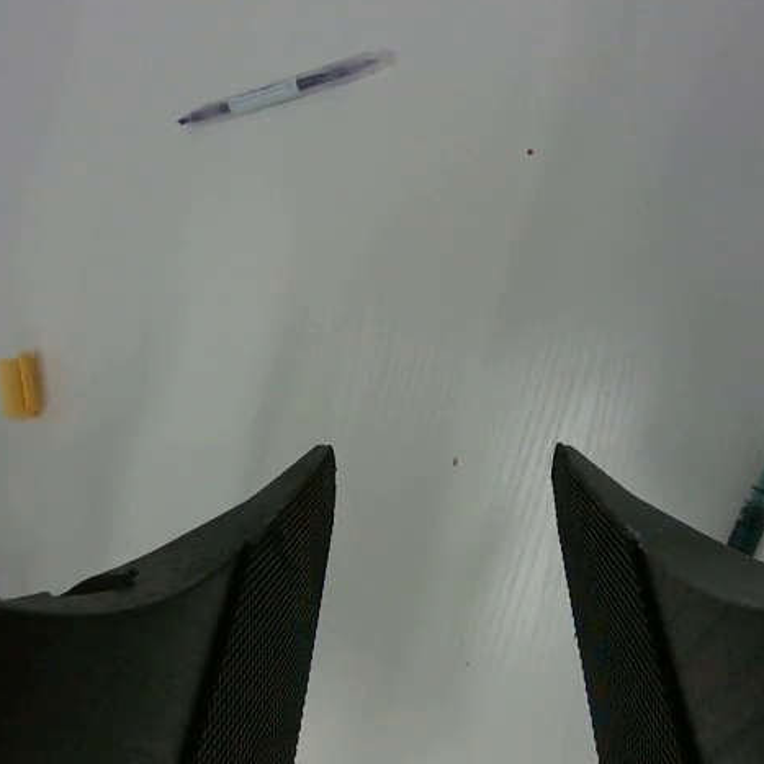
In this image, how far are the gripper's fingertips from the silver-grey pen?
1) 27 centimeters 2) 56 centimeters
Answer: 1) 27 centimeters
